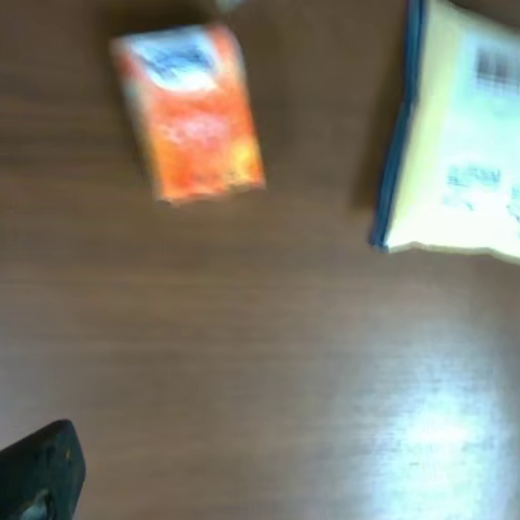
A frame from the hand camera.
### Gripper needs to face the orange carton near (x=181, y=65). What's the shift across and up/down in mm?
left by 66 mm, then up by 59 mm

